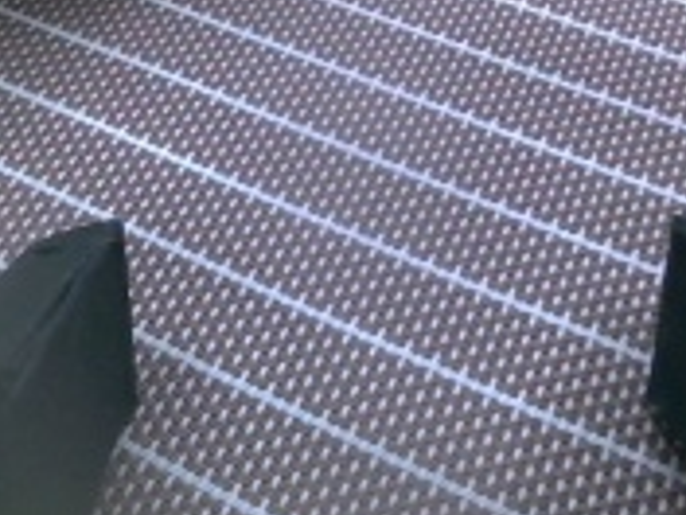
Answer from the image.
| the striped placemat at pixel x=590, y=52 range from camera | 5 inches |
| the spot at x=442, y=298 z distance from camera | 4 inches |
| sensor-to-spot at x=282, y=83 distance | 5 inches |
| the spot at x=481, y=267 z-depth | 5 inches |
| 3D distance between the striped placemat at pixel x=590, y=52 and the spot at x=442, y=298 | 2 inches |
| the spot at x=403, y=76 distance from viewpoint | 5 inches |
